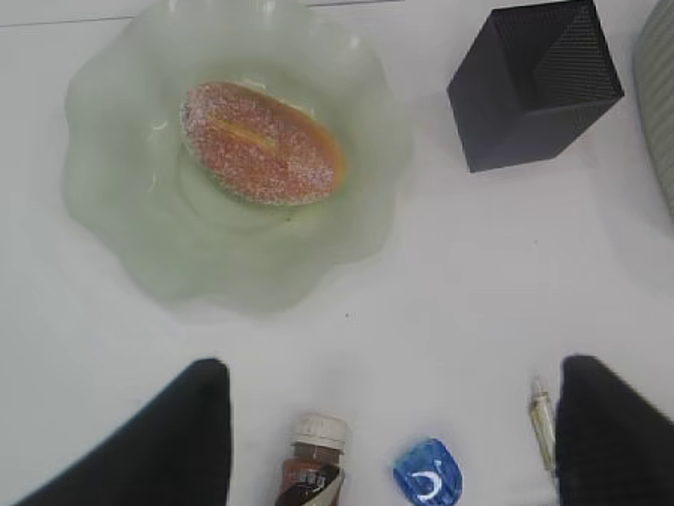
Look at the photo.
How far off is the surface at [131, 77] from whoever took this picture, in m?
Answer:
The camera is 0.485 m from the surface at [131, 77].
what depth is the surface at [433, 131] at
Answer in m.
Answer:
It's roughly 0.546 m from the lens.
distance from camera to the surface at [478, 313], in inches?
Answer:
20.3 in.
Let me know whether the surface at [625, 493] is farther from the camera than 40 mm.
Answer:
yes
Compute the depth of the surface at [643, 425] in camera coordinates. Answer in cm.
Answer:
About 9.3 cm.
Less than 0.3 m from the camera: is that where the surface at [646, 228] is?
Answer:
no
